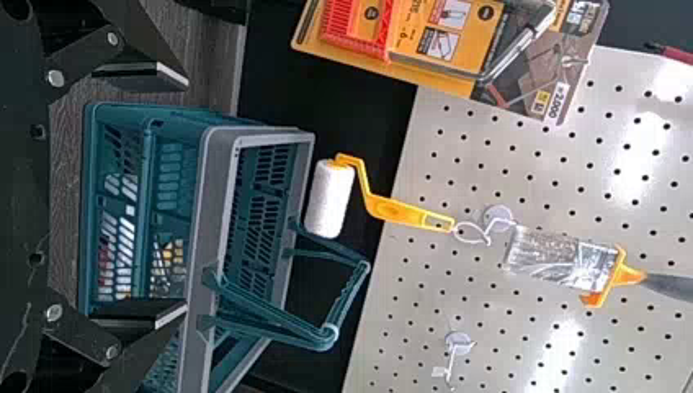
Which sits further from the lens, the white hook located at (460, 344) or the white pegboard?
The white hook.
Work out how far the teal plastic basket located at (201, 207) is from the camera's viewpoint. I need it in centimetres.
29.8 cm.
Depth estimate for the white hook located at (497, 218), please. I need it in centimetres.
43.3 cm.
